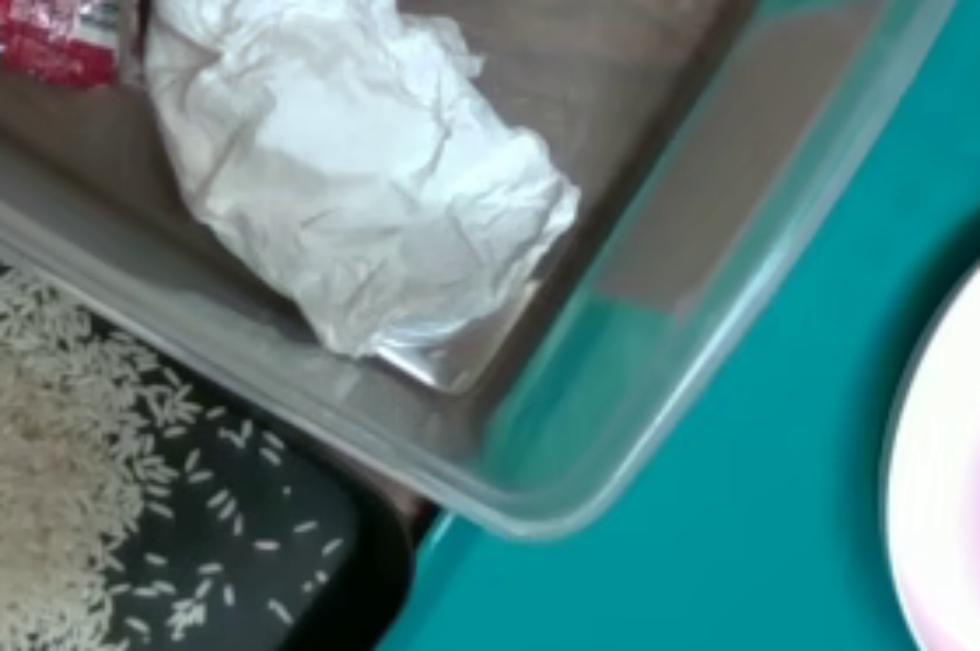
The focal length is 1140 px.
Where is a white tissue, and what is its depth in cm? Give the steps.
Position in the image: (393, 204)
Edge pixels: (184, 187), (416, 19)
Size in pixels = sqrt((416 - 184)**2 + (187 - 19)**2) = 286 px
Physical size ~ 6.5 cm
Distance from the camera = focal length * physical size / size in pixels = 1140 * 6.5 / 286 = 25.9 cm
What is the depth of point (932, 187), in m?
0.326
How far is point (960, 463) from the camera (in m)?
0.333
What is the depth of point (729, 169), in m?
0.255
